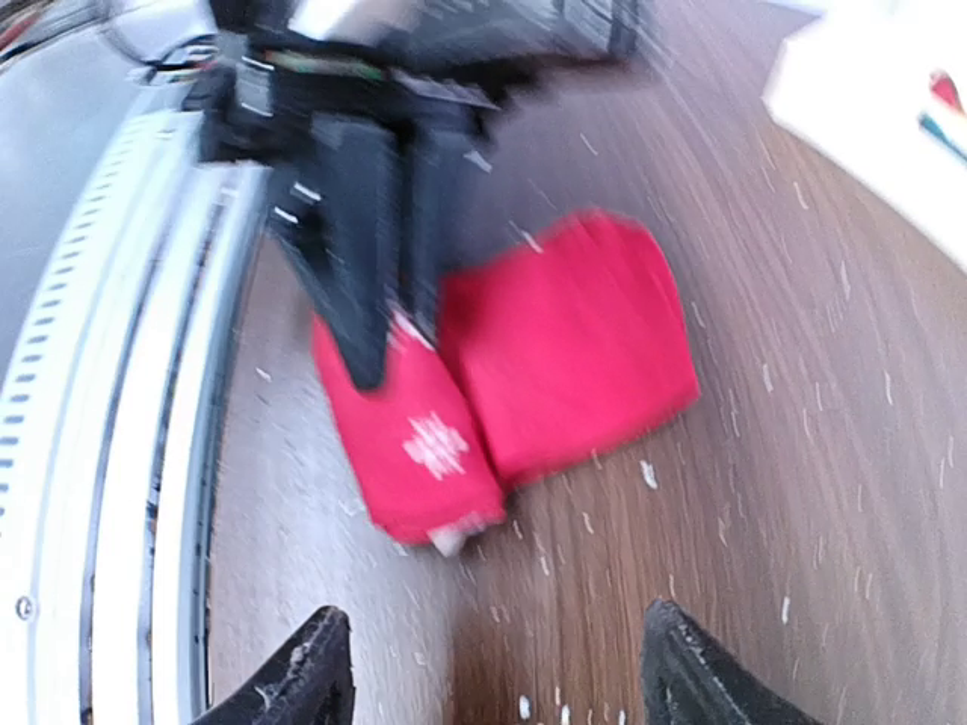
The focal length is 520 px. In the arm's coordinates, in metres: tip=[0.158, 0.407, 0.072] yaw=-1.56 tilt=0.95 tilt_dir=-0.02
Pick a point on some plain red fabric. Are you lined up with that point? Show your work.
Plain red fabric: at (565, 354)
Where the gripper would land if lowered vertically: (491, 636)
Error right in the picture ≈ 0.026 m
Error up in the picture ≈ 0.091 m
Picture right, in the arm's axes = (cos(yaw), sin(yaw)) = (cos(-1.56), sin(-1.56)) = (0.011, -1.000)
Picture up, in the arm's axes = (-sin(yaw), cos(yaw)) = (1.000, 0.011)
Move = error right × picture right + error up × picture up = 0.026 × (0.011, -1.000) + 0.091 × (1.000, 0.011) = (0.091, -0.025) m
Goal = tip + move = (0.158, 0.407) + (0.091, -0.025) = (0.249, 0.382) m
Distance to move = √(0.091² + (-0.025)²) = 0.094 m
Lined up (within 0.02 m)? 0.094 ≥ 0.02, so no
